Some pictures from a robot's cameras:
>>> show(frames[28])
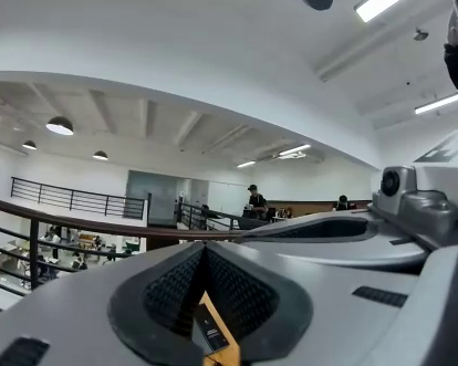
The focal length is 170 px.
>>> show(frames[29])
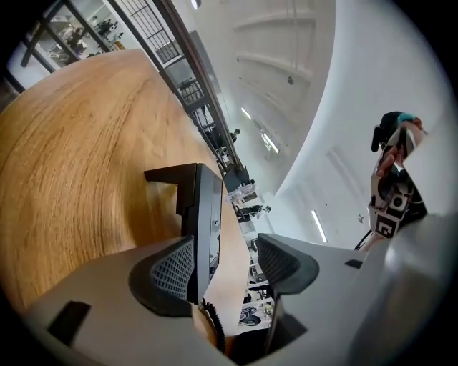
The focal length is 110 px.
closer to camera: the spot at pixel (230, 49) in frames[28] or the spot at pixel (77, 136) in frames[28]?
The spot at pixel (230, 49) in frames[28]

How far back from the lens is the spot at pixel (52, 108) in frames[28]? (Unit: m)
2.75 m

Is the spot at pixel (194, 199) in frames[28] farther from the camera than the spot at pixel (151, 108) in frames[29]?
Yes

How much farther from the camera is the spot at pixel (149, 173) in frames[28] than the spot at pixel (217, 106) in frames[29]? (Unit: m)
4.80 m

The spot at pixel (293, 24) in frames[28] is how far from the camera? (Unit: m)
1.47 m

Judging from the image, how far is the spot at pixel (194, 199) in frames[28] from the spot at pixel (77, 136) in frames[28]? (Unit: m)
4.93 m

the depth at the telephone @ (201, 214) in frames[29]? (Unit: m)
0.12 m

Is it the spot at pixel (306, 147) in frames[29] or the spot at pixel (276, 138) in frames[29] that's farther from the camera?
The spot at pixel (276, 138) in frames[29]

